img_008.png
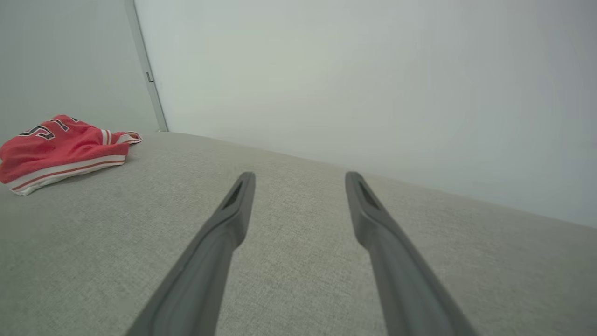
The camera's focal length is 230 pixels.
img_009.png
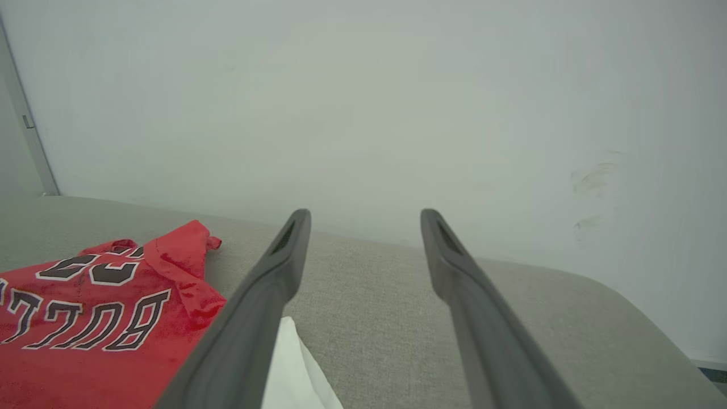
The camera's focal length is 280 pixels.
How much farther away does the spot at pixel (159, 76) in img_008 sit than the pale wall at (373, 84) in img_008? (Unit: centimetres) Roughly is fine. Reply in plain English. With the pale wall at (373, 84) in img_008 set to zero depth, the spot at pixel (159, 76) in img_008 sits at 35 cm.
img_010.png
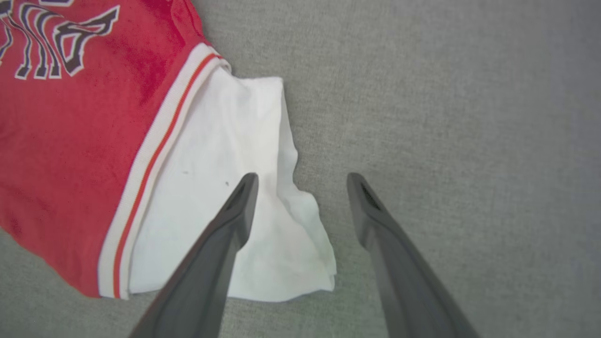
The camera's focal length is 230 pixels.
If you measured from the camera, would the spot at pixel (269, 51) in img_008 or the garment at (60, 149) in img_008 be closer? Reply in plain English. Of the spot at pixel (269, 51) in img_008 and the garment at (60, 149) in img_008, the lower depth value goes to the garment at (60, 149) in img_008.
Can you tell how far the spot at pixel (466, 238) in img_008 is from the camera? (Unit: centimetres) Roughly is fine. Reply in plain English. From the lens, the spot at pixel (466, 238) in img_008 is about 24 cm away.
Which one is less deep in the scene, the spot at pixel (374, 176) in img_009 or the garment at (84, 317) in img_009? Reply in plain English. In the comparison between the spot at pixel (374, 176) in img_009 and the garment at (84, 317) in img_009, the closer to the camera is the garment at (84, 317) in img_009.
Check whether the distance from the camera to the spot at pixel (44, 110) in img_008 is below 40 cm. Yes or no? No
